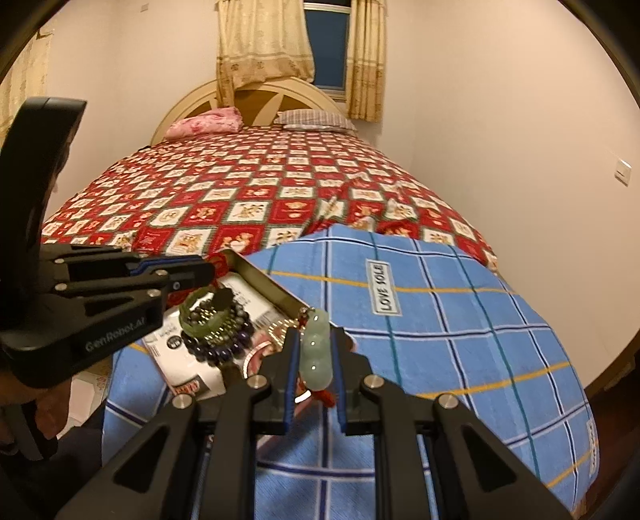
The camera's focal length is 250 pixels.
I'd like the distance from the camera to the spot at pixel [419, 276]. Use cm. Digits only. 34.7
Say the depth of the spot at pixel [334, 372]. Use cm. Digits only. 9.2
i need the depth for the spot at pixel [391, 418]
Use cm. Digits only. 6.0
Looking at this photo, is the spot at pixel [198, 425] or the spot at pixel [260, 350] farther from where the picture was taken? spot at pixel [260, 350]
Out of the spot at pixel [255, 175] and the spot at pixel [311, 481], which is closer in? spot at pixel [311, 481]
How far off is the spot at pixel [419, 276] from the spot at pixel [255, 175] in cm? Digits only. 58.2
